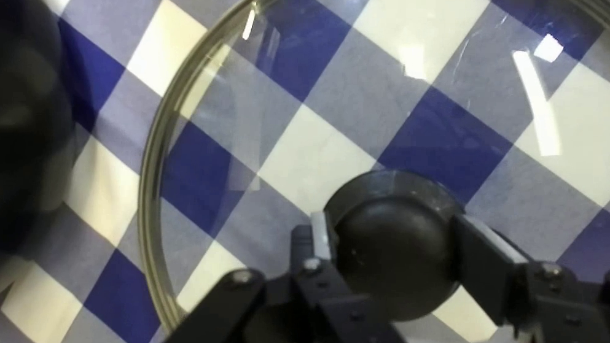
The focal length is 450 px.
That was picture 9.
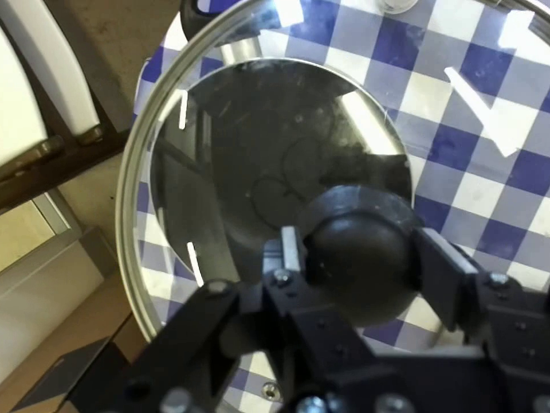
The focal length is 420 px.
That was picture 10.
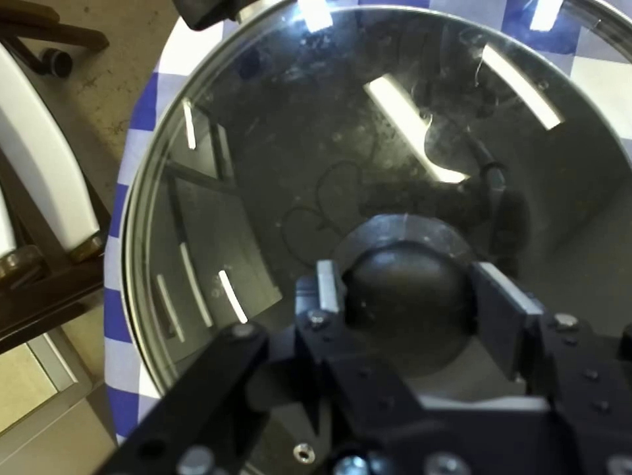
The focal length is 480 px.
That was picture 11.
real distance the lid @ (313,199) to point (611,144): 11.8 centimeters
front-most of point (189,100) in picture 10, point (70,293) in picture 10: point (189,100) in picture 10
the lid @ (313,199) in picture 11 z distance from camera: 20.7 centimeters
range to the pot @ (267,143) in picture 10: 21.3 centimeters
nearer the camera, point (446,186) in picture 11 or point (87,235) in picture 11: point (446,186) in picture 11
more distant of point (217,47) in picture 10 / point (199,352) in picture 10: point (217,47) in picture 10
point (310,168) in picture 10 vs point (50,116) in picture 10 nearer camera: point (310,168) in picture 10
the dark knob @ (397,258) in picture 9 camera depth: 15.7 centimeters
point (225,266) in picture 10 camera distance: 22.7 centimeters
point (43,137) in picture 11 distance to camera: 73.0 centimeters
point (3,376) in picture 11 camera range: 126.9 centimeters
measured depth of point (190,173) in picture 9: 22.9 centimeters
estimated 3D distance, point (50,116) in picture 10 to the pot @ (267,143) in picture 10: 74.4 centimeters
